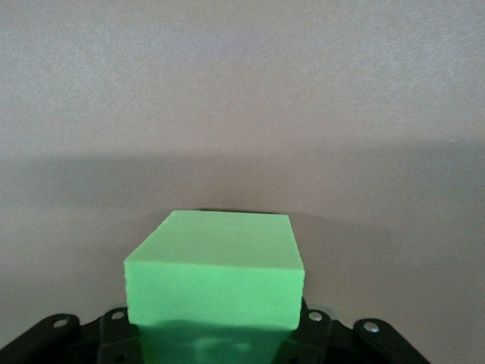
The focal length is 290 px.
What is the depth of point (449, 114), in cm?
14.1
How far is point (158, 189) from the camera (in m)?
0.16
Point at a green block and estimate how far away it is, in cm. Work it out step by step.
Pixel: (221, 269)
Opposite edges: (125, 269), (303, 271)
Size in the image = √((303 - 125)² + (271 - 269)²) = 178 px
True size ≈ 5.9 cm
Depth = focal length × true size / size in the image = 290 × 5.9 / 178 = 9.6 cm
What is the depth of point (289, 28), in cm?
13.7
